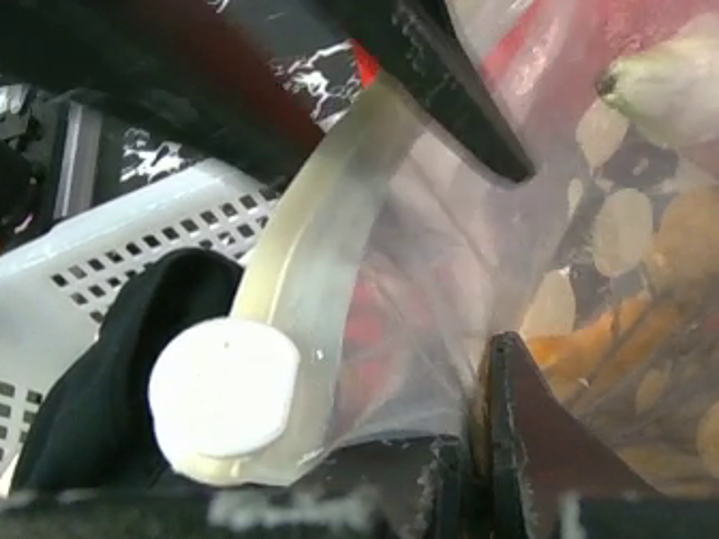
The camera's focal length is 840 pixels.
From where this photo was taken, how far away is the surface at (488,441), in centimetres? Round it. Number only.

10

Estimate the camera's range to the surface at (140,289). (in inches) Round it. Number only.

14

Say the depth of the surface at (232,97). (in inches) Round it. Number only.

5

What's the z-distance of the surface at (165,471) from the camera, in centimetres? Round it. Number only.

30

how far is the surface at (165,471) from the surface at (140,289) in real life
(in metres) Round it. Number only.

0.08

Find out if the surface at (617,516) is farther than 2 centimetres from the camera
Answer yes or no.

yes

